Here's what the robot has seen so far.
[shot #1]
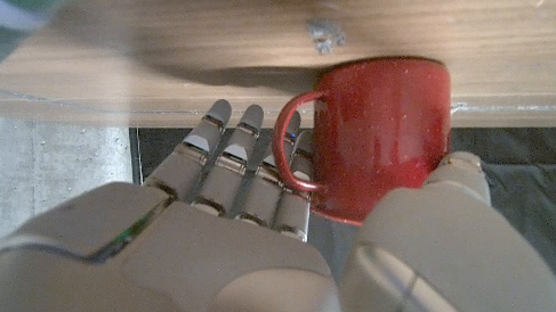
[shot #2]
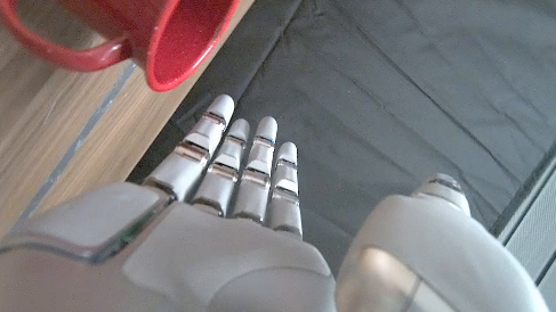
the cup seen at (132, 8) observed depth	10.3 cm
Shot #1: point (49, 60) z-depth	14.0 cm
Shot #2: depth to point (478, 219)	70.0 cm
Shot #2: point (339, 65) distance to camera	58.6 cm
